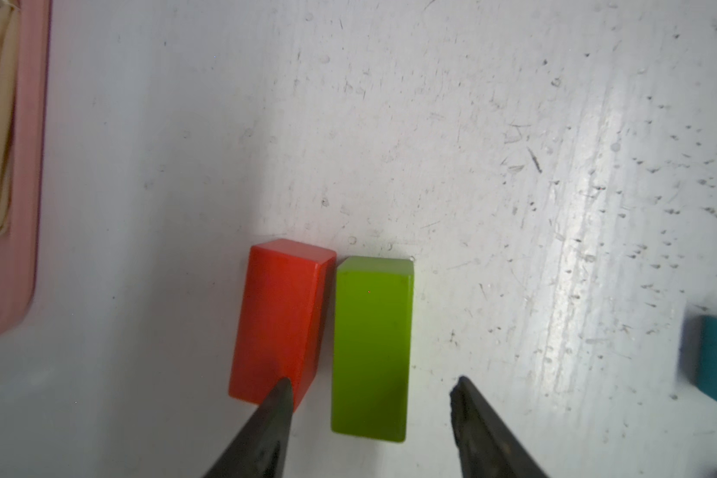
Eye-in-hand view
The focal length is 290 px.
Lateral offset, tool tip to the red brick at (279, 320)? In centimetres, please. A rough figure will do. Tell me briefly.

Probably 4 cm left.

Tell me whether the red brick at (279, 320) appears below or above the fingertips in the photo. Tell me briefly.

In the photo, the red brick at (279, 320) is above the fingertips.

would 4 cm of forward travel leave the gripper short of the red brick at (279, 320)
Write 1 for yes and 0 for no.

0

